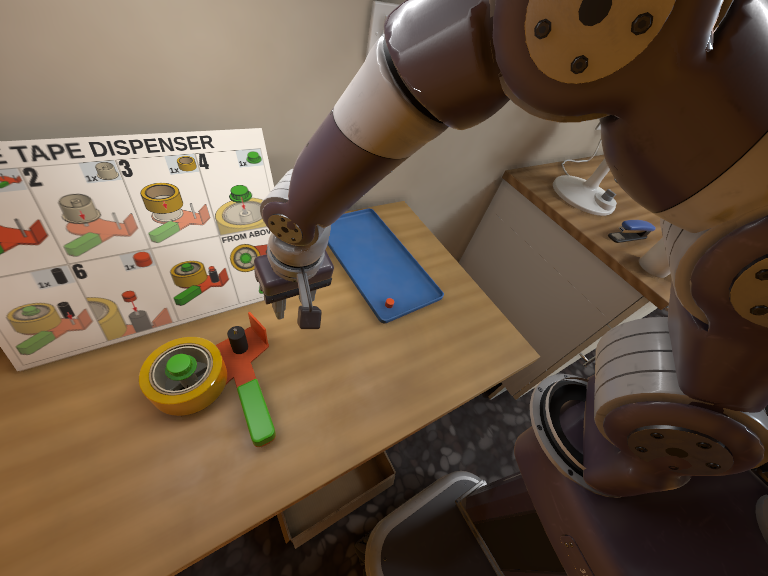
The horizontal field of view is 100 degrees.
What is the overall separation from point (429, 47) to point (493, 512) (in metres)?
1.038

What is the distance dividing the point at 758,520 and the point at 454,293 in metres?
0.524

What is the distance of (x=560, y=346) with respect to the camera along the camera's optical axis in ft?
3.669

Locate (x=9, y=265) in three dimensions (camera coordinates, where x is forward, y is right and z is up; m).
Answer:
(0.431, -0.504, 0.030)

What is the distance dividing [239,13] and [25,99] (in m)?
0.308

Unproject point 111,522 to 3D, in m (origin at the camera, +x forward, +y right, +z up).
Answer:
(0.390, -0.332, -0.286)

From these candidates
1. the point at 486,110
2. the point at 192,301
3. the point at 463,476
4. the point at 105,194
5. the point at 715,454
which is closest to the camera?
the point at 486,110

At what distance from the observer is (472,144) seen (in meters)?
0.920

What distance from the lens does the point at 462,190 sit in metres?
1.060

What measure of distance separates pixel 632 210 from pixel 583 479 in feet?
3.611

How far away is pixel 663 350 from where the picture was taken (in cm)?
25.7

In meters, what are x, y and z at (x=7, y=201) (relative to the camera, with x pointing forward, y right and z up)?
(0.412, -0.484, 0.111)

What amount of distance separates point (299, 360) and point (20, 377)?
39.5 cm

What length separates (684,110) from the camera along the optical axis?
137 millimetres

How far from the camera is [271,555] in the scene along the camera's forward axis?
103.1cm

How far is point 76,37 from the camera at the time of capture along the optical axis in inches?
16.04

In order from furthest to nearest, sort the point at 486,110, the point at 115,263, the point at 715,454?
1. the point at 115,263
2. the point at 715,454
3. the point at 486,110

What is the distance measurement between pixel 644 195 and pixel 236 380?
0.554m

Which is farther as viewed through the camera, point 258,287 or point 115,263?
point 258,287

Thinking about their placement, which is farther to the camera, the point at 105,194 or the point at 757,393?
the point at 105,194

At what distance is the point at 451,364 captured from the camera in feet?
2.049

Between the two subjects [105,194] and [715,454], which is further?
[105,194]

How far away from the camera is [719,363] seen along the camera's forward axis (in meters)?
0.196
